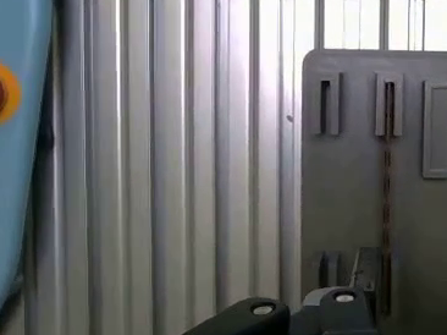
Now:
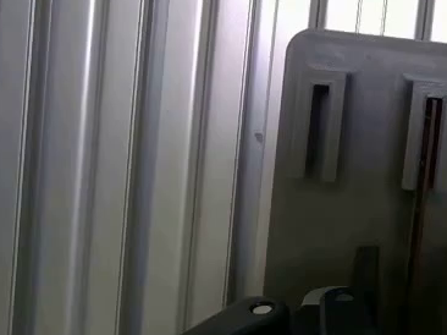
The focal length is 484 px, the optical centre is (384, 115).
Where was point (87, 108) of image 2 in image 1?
[185, 108]
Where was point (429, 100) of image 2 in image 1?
[386, 84]
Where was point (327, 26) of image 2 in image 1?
[325, 46]
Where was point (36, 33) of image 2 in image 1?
[150, 66]
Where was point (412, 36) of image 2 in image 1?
[377, 46]
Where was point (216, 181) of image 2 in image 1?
[267, 145]
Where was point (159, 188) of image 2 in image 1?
[232, 153]
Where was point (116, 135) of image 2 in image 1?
[204, 123]
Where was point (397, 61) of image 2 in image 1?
[368, 63]
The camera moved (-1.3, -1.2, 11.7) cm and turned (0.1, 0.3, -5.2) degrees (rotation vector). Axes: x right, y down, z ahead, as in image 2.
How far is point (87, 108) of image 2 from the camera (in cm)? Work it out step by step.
In image 1: (185, 108)
Lens distortion: small
Corrected for the turn = (185, 108) rotated by (-0.1, -0.3, 5.2) degrees = (183, 91)
Disparity in x = 183 - 87 = 96 px
Pixels from centre = 183 - 384 = -201 px
Depth = (focal length × move right - pixels from centre × move ahead) / disparity = (484 × (-1.3) - (-201) × 11.7) / 96 = (-629.2 - (-2351.7)) / 96 = 1722.5 / 96 = 17.9 cm
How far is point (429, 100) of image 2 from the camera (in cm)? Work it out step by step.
In image 1: (386, 84)
Lens distortion: small
Corrected for the turn = (386, 84) rotated by (-0.1, -0.3, 5.2) degrees = (386, 85)
Disparity in x = 386 - 429 = -43 px
Pixels from centre = 386 - 384 = 2 px
Depth = (focal length × move right - pixels from centre × move ahead) / disparity = (484 × (-1.3) - 2 × 11.7) / (-43) = (-629.2 - 23.4) / (-43) = -652.6 / (-43) = 15.2 cm
